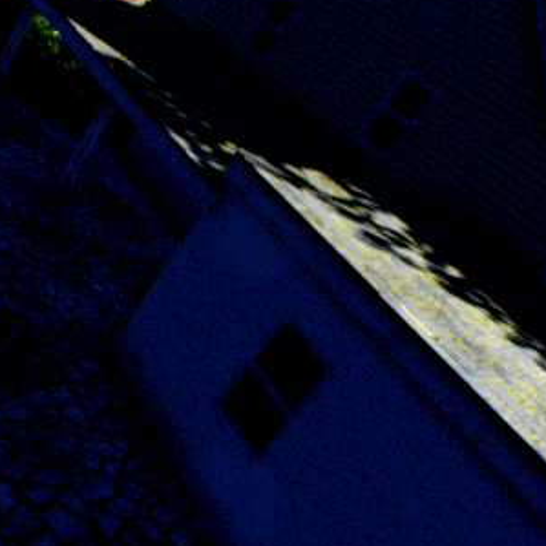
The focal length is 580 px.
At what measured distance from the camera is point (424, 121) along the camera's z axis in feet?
39.9

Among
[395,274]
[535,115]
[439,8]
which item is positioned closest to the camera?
[395,274]

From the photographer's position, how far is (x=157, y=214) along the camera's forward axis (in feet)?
51.2

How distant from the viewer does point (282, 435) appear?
6329mm

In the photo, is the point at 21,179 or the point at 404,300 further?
the point at 21,179

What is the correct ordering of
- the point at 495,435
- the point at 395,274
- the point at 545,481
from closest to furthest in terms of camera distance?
the point at 545,481 → the point at 495,435 → the point at 395,274

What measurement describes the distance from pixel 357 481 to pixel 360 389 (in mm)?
914

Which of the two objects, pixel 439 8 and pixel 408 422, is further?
pixel 439 8

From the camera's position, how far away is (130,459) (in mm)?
6818

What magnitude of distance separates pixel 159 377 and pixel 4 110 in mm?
9963

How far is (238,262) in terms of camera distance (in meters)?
7.39

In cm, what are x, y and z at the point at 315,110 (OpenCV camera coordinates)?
(91, -358, 1402)

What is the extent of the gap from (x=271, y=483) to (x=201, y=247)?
324cm

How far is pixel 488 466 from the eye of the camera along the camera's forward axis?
496 centimetres

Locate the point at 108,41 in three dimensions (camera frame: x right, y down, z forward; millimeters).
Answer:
(-3100, -4226, 11466)

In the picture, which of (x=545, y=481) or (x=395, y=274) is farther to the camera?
(x=395, y=274)

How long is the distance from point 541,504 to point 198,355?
4301mm

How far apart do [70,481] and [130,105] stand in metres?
6.05

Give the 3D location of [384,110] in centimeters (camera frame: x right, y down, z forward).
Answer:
(228, -326, 1287)

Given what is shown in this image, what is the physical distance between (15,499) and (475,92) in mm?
10431

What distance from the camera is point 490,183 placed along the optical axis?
10981 mm

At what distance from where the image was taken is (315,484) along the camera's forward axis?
5.92 m

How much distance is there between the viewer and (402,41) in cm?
1298
